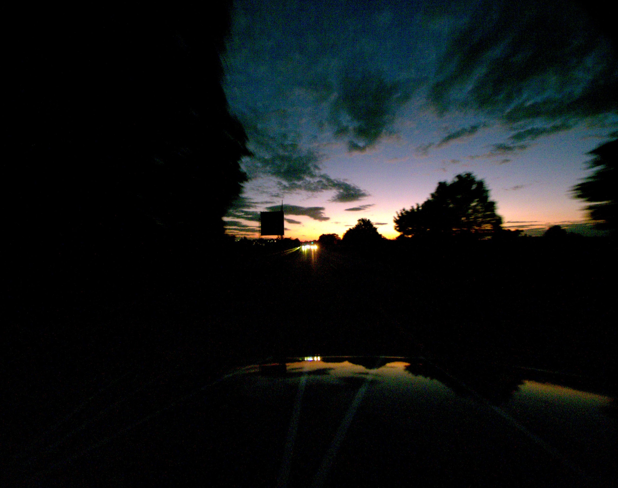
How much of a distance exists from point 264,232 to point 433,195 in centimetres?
2613

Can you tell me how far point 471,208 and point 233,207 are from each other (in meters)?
31.1

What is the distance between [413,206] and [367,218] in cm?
3916

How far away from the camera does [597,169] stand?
52.4 ft

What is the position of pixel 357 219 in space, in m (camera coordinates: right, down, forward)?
(17.38, -9.68, 79.27)

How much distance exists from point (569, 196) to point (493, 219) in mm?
14391

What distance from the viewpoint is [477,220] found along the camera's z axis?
2761 centimetres

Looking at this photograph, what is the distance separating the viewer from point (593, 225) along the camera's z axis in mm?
17247

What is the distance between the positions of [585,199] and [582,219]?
361 cm

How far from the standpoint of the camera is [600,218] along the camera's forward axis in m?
15.7

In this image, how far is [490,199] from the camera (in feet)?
93.0

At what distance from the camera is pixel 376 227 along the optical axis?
3075 inches

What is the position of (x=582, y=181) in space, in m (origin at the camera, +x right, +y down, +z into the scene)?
(18.61, -4.45, 14.81)

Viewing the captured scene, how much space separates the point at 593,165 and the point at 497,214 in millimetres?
14955

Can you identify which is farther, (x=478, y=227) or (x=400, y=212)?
(x=400, y=212)

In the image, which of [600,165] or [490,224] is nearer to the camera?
[600,165]

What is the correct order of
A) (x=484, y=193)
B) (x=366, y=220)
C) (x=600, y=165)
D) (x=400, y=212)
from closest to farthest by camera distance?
(x=600, y=165), (x=484, y=193), (x=400, y=212), (x=366, y=220)

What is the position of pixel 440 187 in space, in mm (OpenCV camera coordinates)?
(18946, -8526, 31595)

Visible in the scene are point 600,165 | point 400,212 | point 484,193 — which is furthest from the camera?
point 400,212

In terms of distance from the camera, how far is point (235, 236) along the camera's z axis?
15884mm

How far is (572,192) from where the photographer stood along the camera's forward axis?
15.8 meters

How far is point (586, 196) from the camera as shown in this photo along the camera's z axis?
49.1ft

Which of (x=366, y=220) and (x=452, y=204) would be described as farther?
(x=366, y=220)
